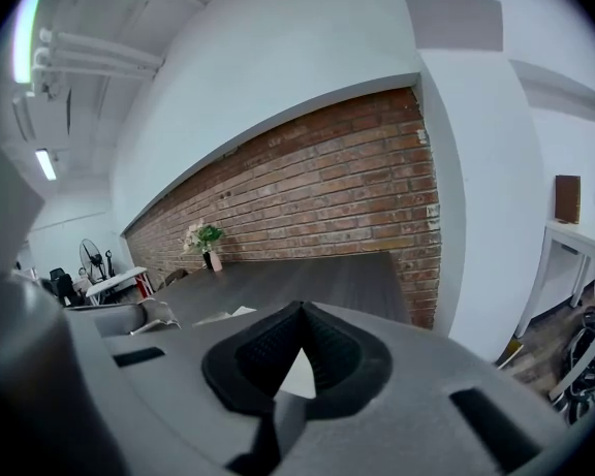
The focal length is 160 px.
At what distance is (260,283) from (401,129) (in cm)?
87.0

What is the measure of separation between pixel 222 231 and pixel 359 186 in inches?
32.91

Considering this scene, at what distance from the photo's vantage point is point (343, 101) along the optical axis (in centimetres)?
50.9

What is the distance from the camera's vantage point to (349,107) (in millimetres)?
510

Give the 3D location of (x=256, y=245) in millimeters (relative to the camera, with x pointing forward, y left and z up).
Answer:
(928, 247, -45)

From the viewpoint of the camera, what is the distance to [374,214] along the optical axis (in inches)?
24.34

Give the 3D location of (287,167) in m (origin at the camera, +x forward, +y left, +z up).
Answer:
(0.706, 0.049, 0.340)

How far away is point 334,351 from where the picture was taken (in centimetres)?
6.9

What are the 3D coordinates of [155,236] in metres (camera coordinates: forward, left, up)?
(1.654, 1.879, -0.024)

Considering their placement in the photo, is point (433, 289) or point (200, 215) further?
point (200, 215)

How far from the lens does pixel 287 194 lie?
0.749 meters

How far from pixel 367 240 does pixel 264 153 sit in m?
0.663

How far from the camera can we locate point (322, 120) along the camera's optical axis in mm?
572

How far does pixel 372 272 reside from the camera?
519mm

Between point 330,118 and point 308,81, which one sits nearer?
point 308,81

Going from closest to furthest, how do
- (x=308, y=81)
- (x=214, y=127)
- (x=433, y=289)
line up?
1. (x=308, y=81)
2. (x=433, y=289)
3. (x=214, y=127)

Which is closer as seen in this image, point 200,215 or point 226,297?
point 226,297

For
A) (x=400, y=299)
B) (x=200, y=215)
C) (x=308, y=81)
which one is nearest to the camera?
(x=400, y=299)

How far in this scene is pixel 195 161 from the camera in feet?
2.532

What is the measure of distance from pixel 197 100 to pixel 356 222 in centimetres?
115.1

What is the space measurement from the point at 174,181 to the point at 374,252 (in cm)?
138.3

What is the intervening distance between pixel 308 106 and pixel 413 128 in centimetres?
44.0

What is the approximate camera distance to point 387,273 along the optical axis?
482mm
